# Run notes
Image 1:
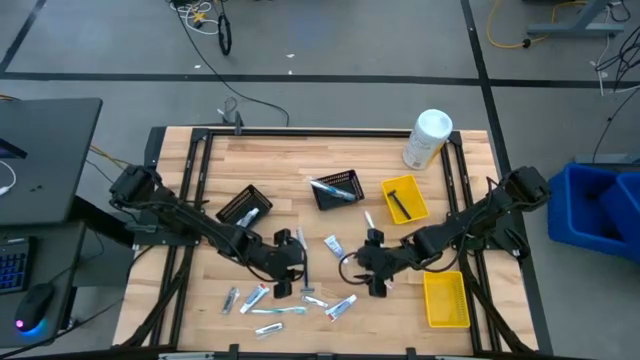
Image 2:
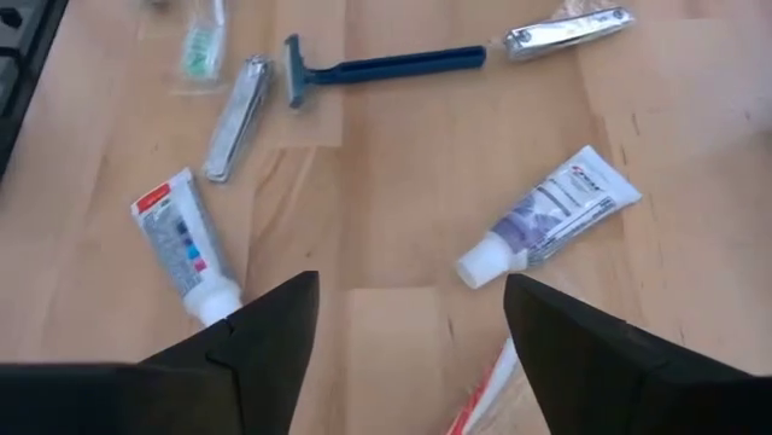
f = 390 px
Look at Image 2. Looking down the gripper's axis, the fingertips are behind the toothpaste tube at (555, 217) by 6.9 cm.
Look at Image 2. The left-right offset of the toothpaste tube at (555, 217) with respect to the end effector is 6.7 cm right.
